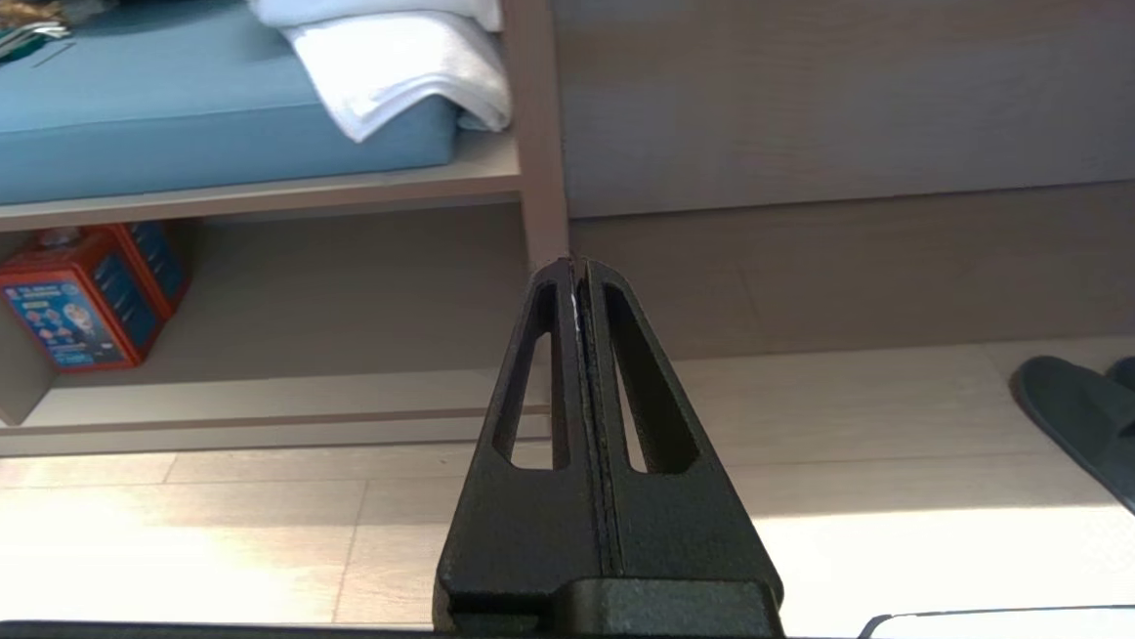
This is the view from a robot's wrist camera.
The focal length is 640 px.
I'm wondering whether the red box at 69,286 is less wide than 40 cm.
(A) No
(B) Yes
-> (B) Yes
